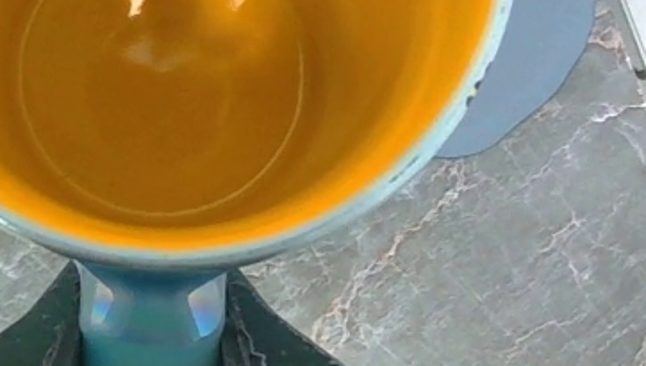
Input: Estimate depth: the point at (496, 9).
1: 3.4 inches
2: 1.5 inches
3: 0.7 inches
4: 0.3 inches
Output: 1
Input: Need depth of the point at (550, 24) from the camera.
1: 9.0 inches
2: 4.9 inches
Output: 1
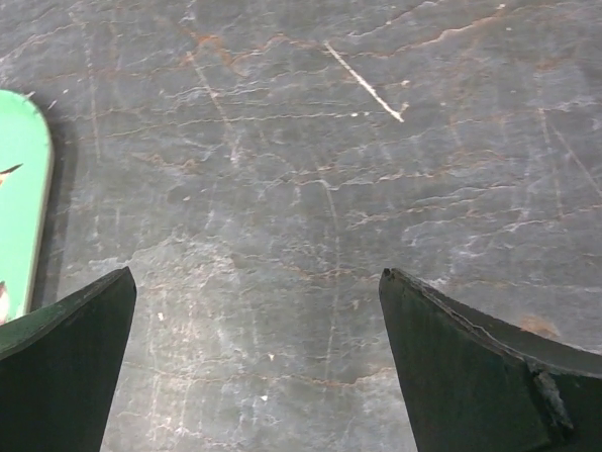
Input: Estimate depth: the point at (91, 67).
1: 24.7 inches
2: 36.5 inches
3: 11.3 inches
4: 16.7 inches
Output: 3
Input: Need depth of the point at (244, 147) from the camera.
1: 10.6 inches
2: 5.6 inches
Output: 1
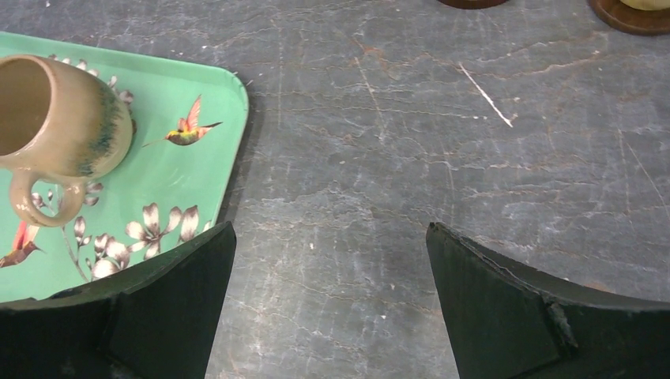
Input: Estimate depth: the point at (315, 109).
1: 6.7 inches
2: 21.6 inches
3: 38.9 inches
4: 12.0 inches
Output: 4
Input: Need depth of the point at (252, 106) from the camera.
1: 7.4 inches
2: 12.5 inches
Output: 2
